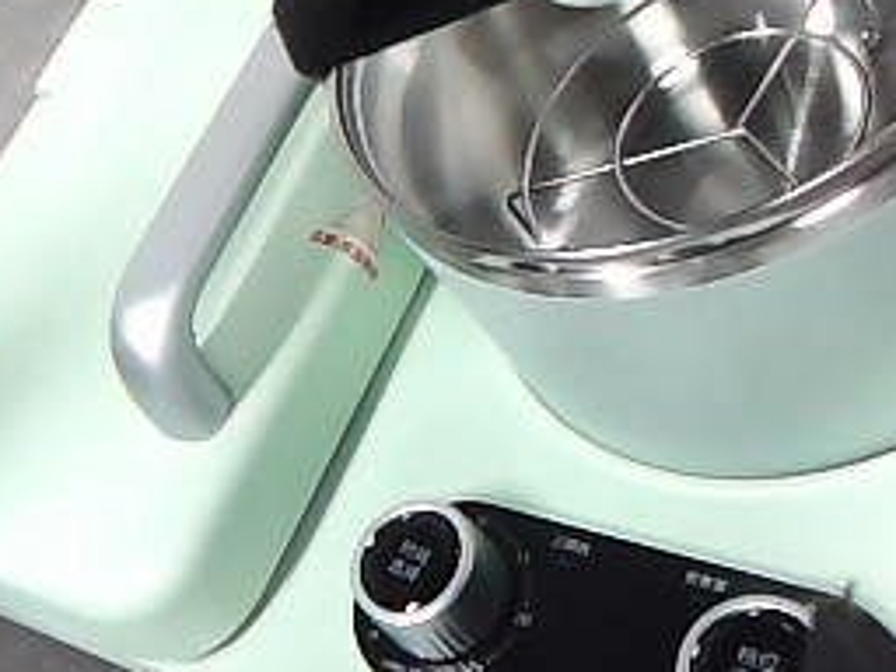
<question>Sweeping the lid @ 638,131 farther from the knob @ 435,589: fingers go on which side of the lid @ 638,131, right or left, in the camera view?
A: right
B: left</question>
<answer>B</answer>
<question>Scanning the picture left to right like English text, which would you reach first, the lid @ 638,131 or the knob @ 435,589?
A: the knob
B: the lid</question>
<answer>A</answer>
